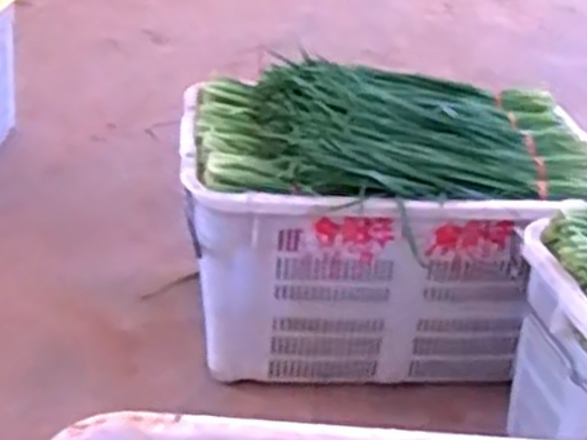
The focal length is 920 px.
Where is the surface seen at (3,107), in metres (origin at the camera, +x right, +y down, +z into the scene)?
(-0.724, -0.277, 2.360)

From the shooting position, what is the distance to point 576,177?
150.0 centimetres

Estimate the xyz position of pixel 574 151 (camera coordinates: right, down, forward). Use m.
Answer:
(0.481, -0.116, 1.572)

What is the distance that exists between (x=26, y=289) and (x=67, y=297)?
3.04 inches

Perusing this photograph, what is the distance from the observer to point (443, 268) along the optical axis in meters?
1.442

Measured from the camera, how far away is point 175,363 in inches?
64.88

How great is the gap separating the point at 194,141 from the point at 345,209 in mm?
304

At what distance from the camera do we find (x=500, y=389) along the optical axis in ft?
5.131

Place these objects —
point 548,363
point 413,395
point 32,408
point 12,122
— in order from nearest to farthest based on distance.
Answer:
point 548,363 → point 32,408 → point 413,395 → point 12,122

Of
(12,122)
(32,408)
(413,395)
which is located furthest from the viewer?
(12,122)

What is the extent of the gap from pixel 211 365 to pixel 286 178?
1.199ft

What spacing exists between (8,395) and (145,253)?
1.757ft

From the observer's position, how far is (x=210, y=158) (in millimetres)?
1411

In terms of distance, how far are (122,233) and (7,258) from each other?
0.241 m

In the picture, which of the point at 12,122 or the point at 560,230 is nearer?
the point at 560,230

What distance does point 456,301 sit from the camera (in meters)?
1.479

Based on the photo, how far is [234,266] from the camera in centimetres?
140.5

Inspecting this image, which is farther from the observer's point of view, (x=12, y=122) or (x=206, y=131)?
(x=12, y=122)

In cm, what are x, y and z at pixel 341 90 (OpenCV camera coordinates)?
(8.0, -21.2, 153.3)

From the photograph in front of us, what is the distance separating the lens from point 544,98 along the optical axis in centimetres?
175.9

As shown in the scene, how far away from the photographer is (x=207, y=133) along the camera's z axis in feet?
4.983

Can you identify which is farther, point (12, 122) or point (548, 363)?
point (12, 122)

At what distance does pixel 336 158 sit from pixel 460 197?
0.196 m
